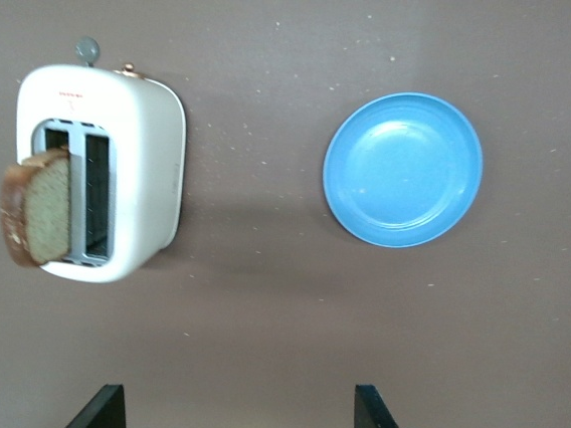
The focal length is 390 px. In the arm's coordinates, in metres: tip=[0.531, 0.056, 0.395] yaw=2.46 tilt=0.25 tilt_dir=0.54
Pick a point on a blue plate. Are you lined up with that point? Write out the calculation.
Blue plate: at (401, 171)
Going straight down, the gripper lands at: (283, 198)
Offset right in the image ~ 0.157 m
Offset up in the image ~ 0.038 m
Image right, in the arm's axes = (cos(yaw), sin(yaw)) = (cos(2.46), sin(2.46)) = (-0.777, 0.630)
Image up, in the arm's axes = (-sin(yaw), cos(yaw)) = (-0.630, -0.777)
Move = offset right * image right + offset up * image up = 0.157 * (-0.777, 0.630) + 0.038 * (-0.630, -0.777) = (-0.146, 0.069) m
Goal = tip + move = (0.531, 0.056) + (-0.146, 0.069) = (0.385, 0.125) m
Length of the move = sqrt((-0.146)**2 + 0.069**2) = 0.161 m
Lined up (within 0.02 m)? 0.161 >= 0.02, so no
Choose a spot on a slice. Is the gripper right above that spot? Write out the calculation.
Slice: at (35, 190)
Going straight down, the gripper lands at: (283, 198)
Offset right in the image ~ -0.211 m
Offset up in the image ~ 0.052 m
Image right, in the arm's axes = (cos(yaw), sin(yaw)) = (cos(2.46), sin(2.46)) = (-0.777, 0.630)
Image up, in the arm's axes = (-sin(yaw), cos(yaw)) = (-0.630, -0.777)
Move = offset right * image right + offset up * image up = -0.211 * (-0.777, 0.630) + 0.052 * (-0.630, -0.777) = (0.131, -0.173) m
Goal = tip + move = (0.531, 0.056) + (0.131, -0.173) = (0.662, -0.117) m
Length of the move = sqrt(0.131**2 + (-0.173)**2) = 0.217 m
Lined up (within 0.02 m)? 0.217 >= 0.02, so no
